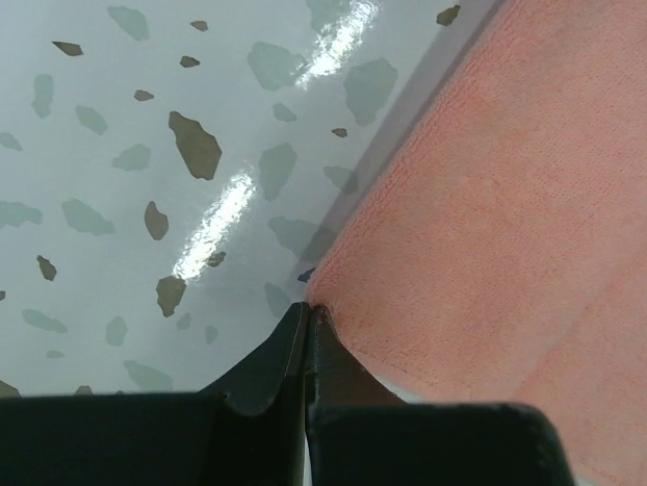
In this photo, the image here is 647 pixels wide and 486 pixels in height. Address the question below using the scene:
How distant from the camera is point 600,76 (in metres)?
0.131

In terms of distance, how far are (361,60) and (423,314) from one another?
0.308 feet

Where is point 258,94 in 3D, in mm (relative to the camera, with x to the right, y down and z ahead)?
(-22, -50, 137)

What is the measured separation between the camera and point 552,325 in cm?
15.6

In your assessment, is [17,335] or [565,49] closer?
[565,49]

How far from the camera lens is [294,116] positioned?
5.48 inches

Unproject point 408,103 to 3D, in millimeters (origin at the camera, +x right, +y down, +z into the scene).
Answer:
(29, -48, 138)

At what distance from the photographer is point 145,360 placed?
170 millimetres

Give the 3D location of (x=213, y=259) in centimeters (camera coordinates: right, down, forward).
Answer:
(-4.2, 0.6, 15.6)

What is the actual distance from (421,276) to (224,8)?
0.369 ft

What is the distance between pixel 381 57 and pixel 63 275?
0.469 feet

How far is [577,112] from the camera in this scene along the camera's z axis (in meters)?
0.134

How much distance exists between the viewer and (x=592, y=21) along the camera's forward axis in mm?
127

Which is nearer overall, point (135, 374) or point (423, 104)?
point (423, 104)

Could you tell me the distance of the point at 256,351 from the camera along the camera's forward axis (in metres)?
0.098

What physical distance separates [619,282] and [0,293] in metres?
0.241

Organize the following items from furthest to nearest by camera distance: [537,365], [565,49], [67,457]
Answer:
1. [537,365]
2. [565,49]
3. [67,457]

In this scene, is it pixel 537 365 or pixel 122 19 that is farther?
pixel 537 365

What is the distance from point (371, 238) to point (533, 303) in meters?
0.068

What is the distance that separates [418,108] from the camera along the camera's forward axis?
0.138 m

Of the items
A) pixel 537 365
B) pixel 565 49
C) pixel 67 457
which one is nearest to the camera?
pixel 67 457

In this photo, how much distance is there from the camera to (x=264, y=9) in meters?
0.129

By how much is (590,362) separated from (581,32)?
0.407 feet
